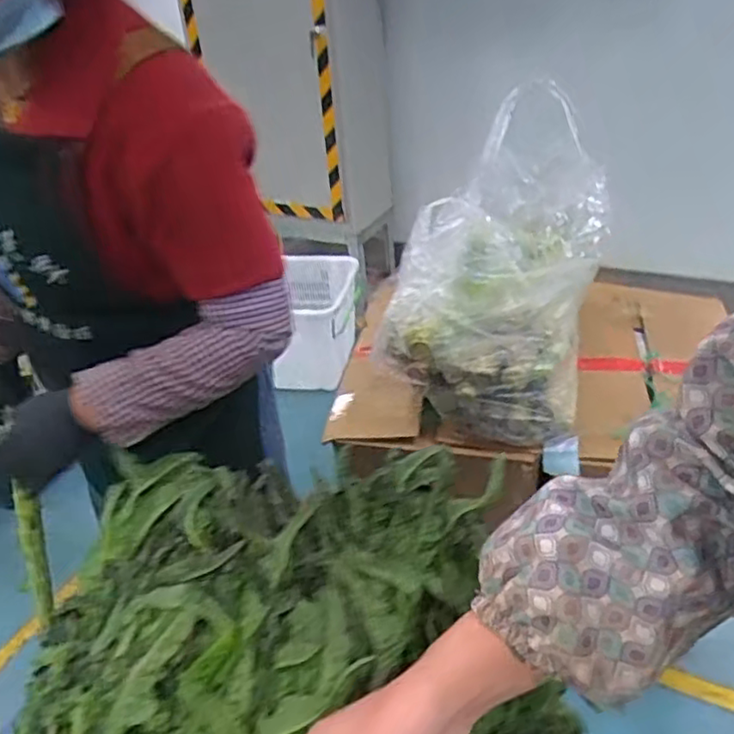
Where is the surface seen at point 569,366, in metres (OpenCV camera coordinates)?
(0.404, -0.001, 1.314)

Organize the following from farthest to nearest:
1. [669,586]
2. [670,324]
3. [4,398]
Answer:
[670,324] → [4,398] → [669,586]

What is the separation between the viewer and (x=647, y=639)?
38.2cm

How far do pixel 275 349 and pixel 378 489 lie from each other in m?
0.225

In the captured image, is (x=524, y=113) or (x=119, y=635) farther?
(x=524, y=113)

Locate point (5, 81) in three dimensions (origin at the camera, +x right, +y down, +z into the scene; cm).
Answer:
(-41.1, -32.5, 74.8)

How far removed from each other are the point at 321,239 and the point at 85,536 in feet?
4.754

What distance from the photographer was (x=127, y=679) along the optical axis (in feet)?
1.928

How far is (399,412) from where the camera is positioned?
1.350 metres

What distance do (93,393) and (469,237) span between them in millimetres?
747

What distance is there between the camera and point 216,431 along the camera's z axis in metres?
1.014

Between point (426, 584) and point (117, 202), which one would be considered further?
point (117, 202)

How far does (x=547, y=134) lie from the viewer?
4.582 feet

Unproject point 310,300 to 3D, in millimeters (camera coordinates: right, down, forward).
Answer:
(-222, -262, 2590)

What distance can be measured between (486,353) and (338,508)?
23.57 inches

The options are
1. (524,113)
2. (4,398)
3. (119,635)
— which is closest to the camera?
(119,635)

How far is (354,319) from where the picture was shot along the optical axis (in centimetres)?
240.8

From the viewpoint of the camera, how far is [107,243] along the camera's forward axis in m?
0.787

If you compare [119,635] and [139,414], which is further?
[139,414]

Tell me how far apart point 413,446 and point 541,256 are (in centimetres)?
42.6

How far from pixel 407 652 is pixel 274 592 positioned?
0.133 meters

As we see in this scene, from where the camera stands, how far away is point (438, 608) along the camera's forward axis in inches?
22.94

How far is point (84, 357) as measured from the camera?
99.2 centimetres
